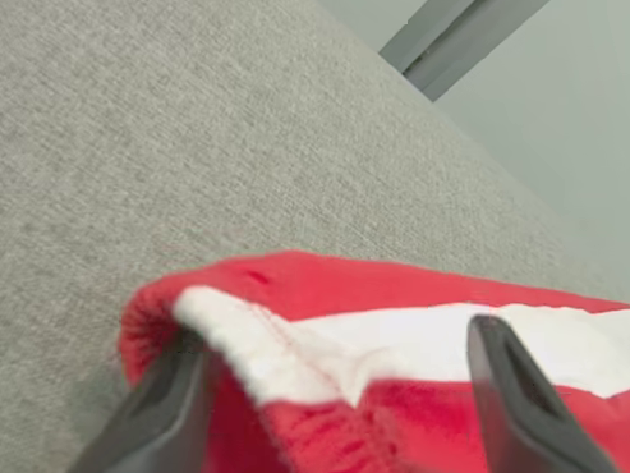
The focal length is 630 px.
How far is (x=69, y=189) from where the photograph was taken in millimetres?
138

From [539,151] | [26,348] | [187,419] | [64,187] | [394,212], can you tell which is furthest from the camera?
[539,151]

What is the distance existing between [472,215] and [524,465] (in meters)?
0.19

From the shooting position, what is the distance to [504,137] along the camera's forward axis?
0.65 meters

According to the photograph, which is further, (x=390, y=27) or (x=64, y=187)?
(x=390, y=27)

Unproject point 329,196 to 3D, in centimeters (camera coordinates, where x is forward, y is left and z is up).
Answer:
(19.8, -0.5, 1.2)

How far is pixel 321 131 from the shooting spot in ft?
0.72

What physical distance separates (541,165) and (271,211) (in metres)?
0.56

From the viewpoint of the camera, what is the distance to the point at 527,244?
282 millimetres

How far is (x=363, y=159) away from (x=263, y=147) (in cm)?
4.9

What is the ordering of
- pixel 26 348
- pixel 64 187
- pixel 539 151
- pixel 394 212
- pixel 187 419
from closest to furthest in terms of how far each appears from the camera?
1. pixel 187 419
2. pixel 26 348
3. pixel 64 187
4. pixel 394 212
5. pixel 539 151

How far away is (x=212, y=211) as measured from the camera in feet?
0.53

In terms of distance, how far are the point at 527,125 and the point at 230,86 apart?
51.1 cm

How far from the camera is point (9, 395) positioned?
0.11 meters

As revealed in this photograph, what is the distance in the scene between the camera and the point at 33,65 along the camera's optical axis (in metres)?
0.15

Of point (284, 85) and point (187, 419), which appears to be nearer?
point (187, 419)

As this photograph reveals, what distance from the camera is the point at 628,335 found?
245 mm

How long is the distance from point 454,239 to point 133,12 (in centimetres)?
13.3

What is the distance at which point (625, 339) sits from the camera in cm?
24.2

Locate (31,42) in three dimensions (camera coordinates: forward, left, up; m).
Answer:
(0.155, 0.068, 0.046)

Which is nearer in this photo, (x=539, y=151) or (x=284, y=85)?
(x=284, y=85)

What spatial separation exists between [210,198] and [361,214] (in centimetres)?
5.8

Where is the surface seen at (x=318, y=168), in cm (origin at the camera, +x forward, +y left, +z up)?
(20.4, -0.2, 2.2)
